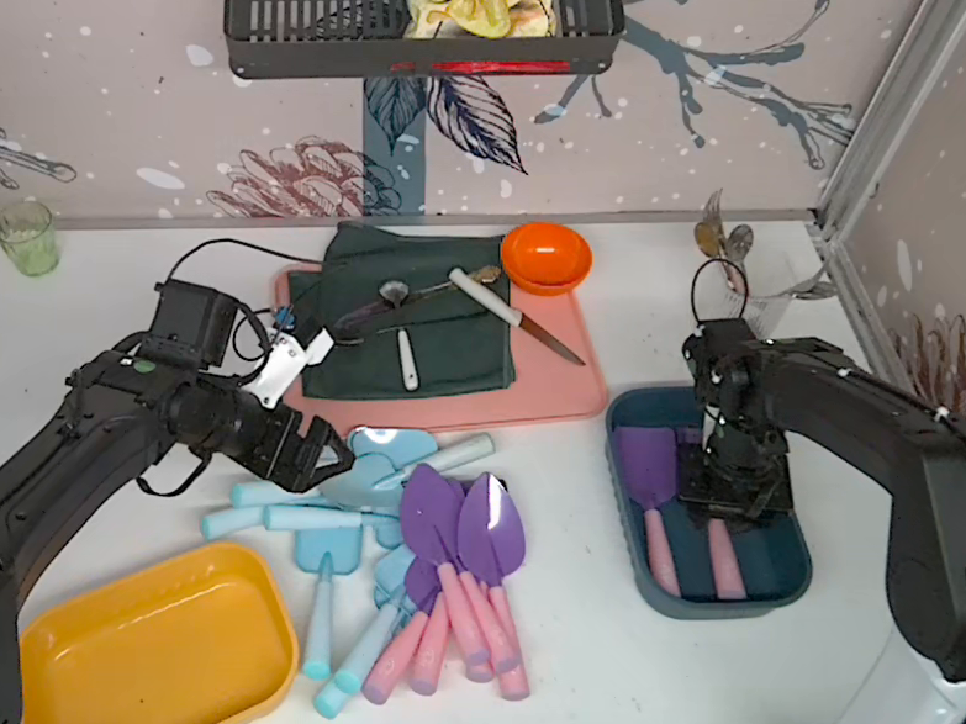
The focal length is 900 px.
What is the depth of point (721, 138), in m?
1.206
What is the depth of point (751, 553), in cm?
90.7
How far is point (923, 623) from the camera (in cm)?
51.3
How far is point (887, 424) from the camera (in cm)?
56.9
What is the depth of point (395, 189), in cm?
125.4
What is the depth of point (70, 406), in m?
0.600
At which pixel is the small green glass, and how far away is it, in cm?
(24, 228), 118.6 cm
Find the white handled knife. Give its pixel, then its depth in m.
(492, 304), 1.120 m
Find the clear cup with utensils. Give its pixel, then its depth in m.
(732, 247), 1.029 m
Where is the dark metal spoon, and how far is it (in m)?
(390, 292), 1.152 m
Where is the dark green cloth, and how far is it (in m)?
(432, 310), 1.126 m
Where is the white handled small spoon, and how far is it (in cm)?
(410, 376), 105.7 cm
